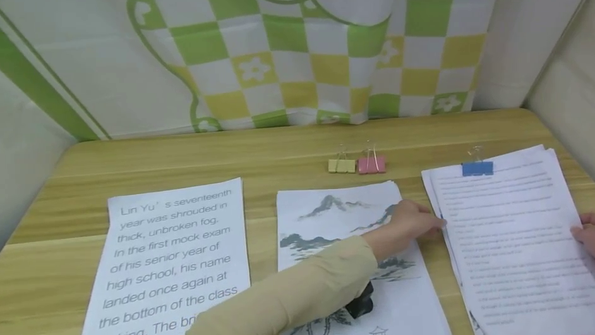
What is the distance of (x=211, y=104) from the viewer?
25.10 inches

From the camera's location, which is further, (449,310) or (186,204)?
(186,204)

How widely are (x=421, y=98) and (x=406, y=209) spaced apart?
33.7 cm

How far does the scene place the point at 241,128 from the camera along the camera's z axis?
0.698 m

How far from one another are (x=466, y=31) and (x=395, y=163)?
0.288 metres

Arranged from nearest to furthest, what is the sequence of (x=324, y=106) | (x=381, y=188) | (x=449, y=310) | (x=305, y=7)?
(x=449, y=310), (x=305, y=7), (x=381, y=188), (x=324, y=106)

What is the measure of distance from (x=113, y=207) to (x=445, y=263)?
1.770 ft

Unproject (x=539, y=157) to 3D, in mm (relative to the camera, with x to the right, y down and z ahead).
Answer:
(392, -16, 449)

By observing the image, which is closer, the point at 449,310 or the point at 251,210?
the point at 449,310

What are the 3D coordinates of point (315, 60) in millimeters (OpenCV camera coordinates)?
(32, -216, 560)

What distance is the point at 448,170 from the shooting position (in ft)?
1.684

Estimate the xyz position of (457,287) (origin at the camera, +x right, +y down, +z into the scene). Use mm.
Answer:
(224, 190, 415)

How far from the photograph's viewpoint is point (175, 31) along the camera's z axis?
0.513 metres

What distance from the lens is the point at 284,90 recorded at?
633 mm

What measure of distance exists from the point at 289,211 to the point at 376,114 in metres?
0.332

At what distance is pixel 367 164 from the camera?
1.884 ft

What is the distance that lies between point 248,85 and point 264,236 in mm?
322

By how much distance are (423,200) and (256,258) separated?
0.956 ft

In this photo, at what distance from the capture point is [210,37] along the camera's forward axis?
533mm

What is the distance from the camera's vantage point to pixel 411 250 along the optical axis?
0.460 m

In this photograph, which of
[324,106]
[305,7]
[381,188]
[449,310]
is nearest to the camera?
[449,310]

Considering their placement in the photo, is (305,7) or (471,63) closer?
(305,7)

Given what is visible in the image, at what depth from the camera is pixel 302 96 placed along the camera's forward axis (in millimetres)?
634
